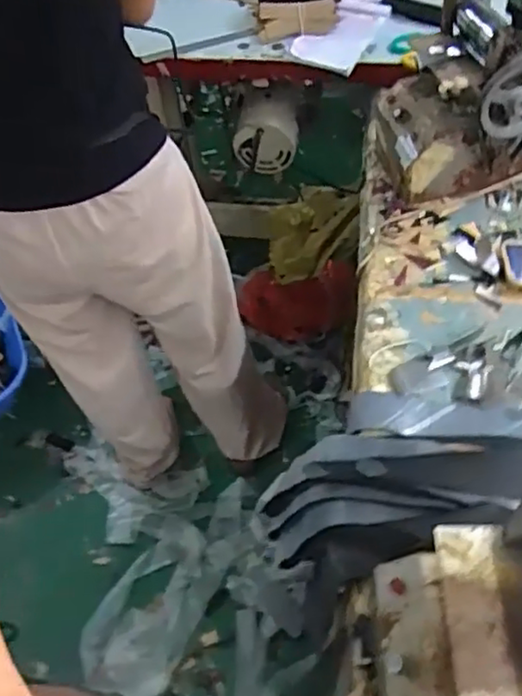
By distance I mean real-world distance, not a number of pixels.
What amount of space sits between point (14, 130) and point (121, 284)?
27.1 centimetres

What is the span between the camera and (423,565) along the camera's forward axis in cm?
55.7

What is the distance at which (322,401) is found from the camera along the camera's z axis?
1.595m

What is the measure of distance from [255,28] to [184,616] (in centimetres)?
114.9

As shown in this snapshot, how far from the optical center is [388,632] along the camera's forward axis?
557 mm

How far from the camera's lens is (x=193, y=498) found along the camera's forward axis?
4.886 feet

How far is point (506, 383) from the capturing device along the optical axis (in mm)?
779

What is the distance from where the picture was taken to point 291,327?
1.801 meters

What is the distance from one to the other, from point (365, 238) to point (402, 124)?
6.78 inches

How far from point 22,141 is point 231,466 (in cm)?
97.8

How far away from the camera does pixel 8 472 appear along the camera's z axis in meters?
1.533

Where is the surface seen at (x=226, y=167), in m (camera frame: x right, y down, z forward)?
(-0.111, -0.590, 2.094)

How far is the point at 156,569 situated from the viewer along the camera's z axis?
1409 millimetres

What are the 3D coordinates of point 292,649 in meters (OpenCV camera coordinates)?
(0.061, 0.578, 1.288)

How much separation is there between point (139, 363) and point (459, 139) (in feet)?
2.270

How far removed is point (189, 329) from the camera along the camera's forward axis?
1.105 m

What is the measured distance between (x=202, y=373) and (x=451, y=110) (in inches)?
24.76

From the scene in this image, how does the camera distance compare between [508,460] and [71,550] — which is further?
[71,550]

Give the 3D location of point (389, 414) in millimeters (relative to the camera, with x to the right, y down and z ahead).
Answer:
(154, 79, 782)

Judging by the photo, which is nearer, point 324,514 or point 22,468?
point 324,514

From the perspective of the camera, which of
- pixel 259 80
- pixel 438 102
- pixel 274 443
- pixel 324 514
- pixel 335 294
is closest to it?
pixel 324 514

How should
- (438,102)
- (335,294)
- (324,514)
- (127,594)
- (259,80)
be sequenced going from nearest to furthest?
(324,514)
(438,102)
(259,80)
(127,594)
(335,294)
